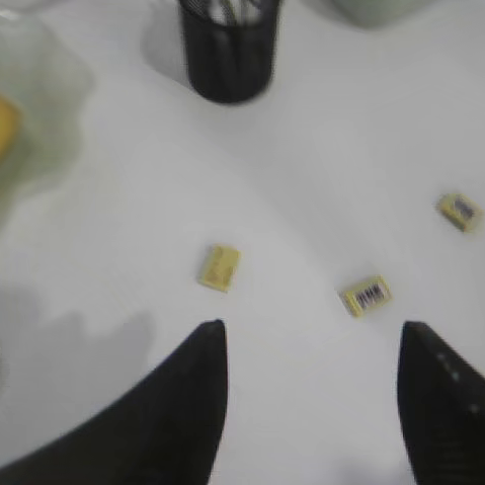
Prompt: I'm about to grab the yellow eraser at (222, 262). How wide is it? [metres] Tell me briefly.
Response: The true width of the yellow eraser at (222, 262) is 0.022 m.

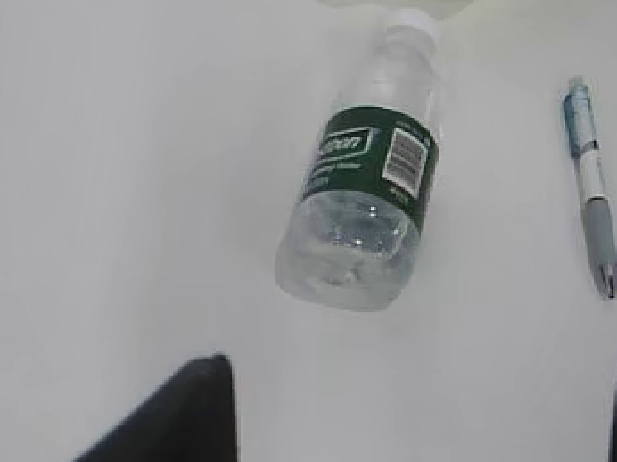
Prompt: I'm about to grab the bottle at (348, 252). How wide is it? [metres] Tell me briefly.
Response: The true width of the bottle at (348, 252) is 0.055 m.

